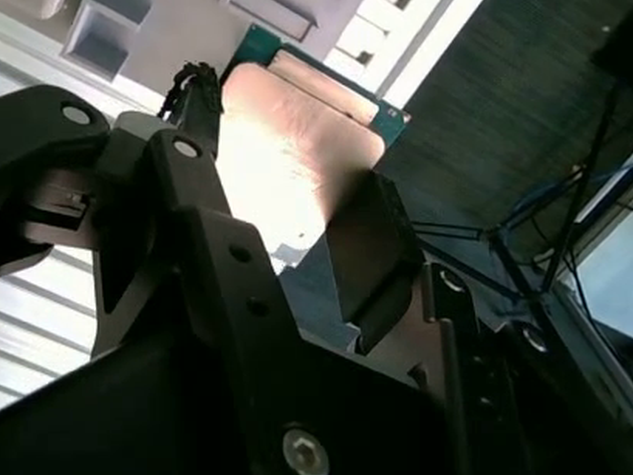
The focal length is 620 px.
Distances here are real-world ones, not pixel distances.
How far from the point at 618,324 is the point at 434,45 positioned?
1.316 meters

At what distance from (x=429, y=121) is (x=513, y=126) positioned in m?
0.179

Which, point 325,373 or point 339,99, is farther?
point 339,99

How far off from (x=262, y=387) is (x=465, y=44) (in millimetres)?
1250

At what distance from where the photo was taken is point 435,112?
4.243 feet

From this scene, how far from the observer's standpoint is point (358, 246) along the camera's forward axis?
0.500ft

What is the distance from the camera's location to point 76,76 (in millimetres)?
370

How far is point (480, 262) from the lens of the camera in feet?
4.516

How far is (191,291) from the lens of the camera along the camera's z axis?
84 millimetres

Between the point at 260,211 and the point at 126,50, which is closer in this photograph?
the point at 260,211

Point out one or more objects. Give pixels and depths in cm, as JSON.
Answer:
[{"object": "cpu", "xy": [308, 135], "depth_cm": 15.2}]

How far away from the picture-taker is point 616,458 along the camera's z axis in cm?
10.2

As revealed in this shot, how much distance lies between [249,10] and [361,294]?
25.0 centimetres

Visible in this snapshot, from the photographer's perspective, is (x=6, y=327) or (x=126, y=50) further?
(x=6, y=327)

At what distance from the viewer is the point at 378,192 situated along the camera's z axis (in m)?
0.155

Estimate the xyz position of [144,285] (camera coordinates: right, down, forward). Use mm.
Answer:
(-27, 8, 96)

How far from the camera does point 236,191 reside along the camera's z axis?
15.8cm

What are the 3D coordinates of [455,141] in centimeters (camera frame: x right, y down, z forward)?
(29.4, -20.6, 133.9)
